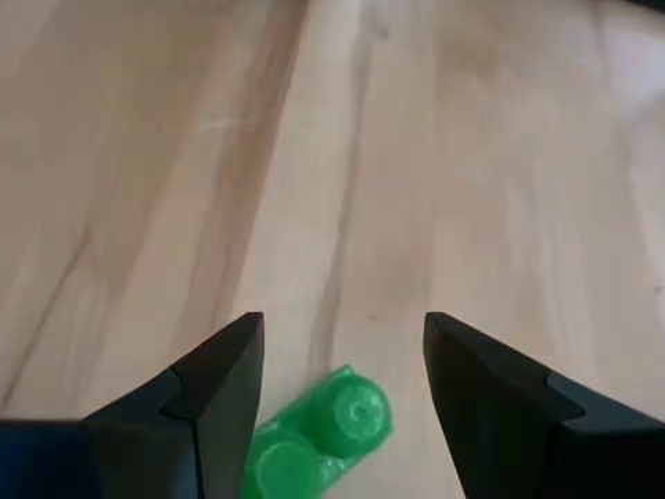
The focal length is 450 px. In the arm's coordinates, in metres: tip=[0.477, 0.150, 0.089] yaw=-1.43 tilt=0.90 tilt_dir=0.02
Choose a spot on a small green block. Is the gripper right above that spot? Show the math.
Small green block: at (320, 430)
Spot straight below the gripper: (305, 390)
Offset right in the picture ≈ 0.004 m
Offset up in the picture ≈ -0.015 m
Picture right, in the arm's axes = (cos(yaw), sin(yaw)) = (cos(-1.43), sin(-1.43)) = (0.140, -0.990)
Picture up, in the arm's axes = (-sin(yaw), cos(yaw)) = (0.990, 0.140)
Move = offset right × picture right + offset up × picture up = 0.004 × (0.140, -0.990) + (-0.015) × (0.990, 0.140) = (-0.014, -0.006) m
New position = tip + move = (0.477, 0.150) + (-0.014, -0.006) = (0.463, 0.144) m
Length of the move = √((-0.014)² + (-0.006)²) = 0.015 m
Lined up (within 0.02 m)? 0.015 < 0.02, so yes
